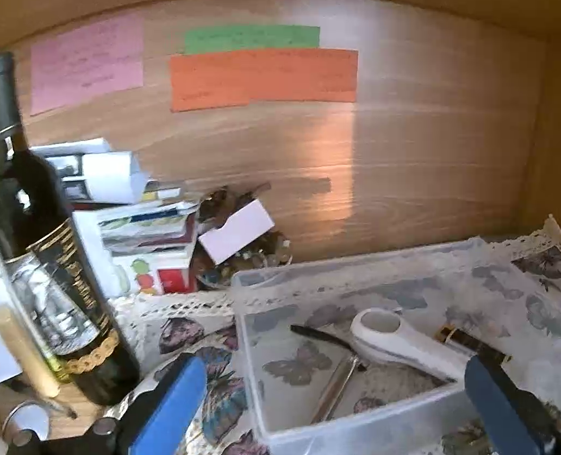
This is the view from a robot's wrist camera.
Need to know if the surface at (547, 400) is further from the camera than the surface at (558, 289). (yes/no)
No

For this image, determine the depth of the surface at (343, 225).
42.7 cm

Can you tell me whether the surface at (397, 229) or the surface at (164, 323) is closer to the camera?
The surface at (164, 323)

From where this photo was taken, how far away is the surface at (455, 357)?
22.4 cm

